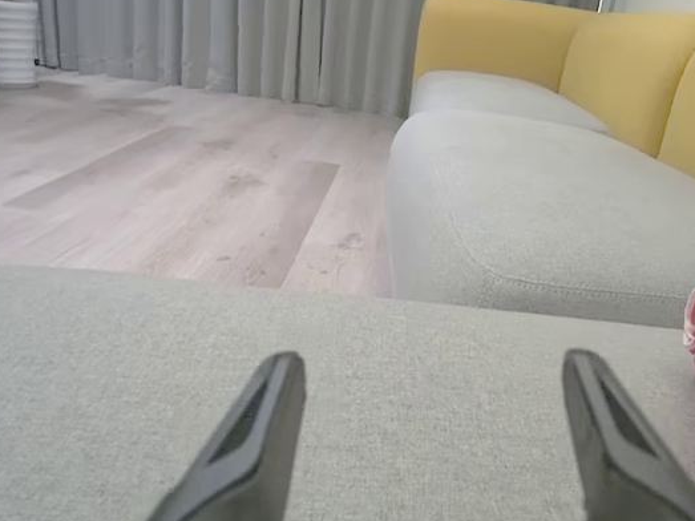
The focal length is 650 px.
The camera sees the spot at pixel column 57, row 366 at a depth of 340 millimetres.
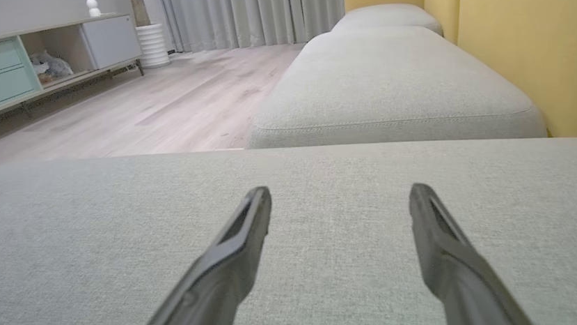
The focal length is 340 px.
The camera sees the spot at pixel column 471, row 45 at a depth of 1168 millimetres.
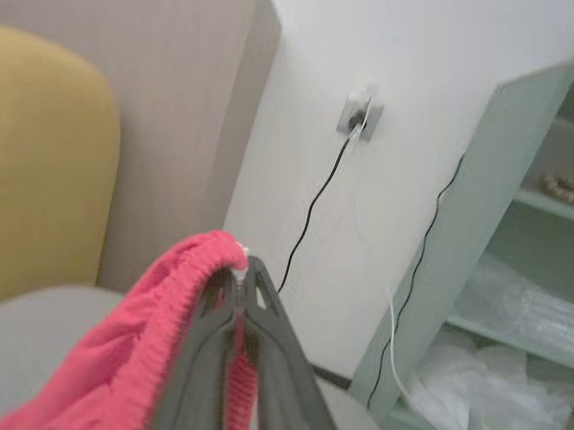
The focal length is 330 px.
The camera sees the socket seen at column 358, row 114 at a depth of 868 millimetres.
